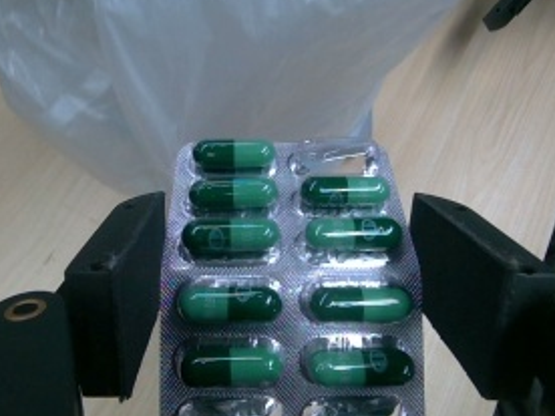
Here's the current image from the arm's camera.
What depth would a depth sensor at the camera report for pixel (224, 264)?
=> 84 mm
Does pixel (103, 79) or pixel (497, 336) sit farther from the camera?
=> pixel (103, 79)
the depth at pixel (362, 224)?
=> 87 mm
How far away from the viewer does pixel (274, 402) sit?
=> 79 mm
